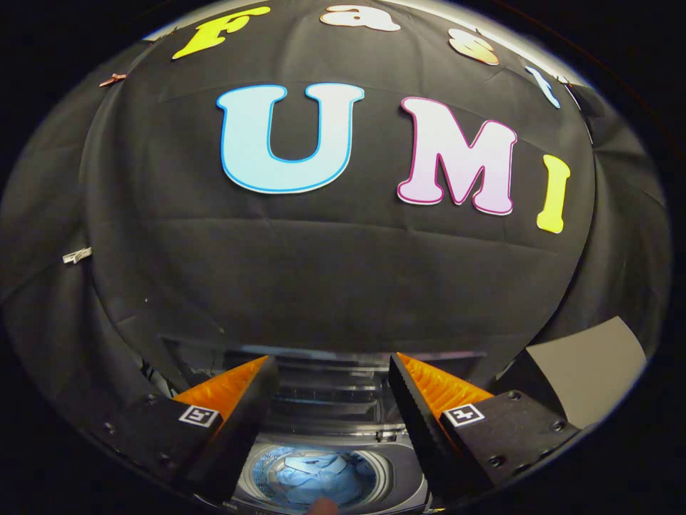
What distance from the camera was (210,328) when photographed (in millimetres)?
610

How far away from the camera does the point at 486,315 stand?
2.172 feet

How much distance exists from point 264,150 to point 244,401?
53.0cm

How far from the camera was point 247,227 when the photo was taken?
51.5 centimetres

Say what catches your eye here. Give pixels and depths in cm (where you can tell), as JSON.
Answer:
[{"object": "black cloth wall", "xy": [331, 272], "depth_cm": 57.3}, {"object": "grey flat panel", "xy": [587, 368]}, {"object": "washing machine", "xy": [405, 468]}]

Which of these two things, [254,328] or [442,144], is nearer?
[442,144]

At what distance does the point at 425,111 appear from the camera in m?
0.445

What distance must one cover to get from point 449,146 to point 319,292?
1.790 ft

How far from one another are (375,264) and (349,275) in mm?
71

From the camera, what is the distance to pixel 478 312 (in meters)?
0.654

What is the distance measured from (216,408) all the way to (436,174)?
1.990ft

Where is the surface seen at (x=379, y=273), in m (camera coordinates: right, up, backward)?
(0.093, -0.046, -0.586)

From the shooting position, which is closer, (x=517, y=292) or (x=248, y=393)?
(x=248, y=393)

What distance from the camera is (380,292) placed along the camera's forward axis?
1.987 feet

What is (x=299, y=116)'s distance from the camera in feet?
1.437

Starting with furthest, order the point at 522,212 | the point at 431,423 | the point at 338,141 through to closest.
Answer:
the point at 522,212 > the point at 338,141 > the point at 431,423

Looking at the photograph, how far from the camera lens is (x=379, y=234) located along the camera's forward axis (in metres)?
0.552

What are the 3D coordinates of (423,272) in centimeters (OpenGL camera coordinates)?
(21.3, -4.5, -59.5)
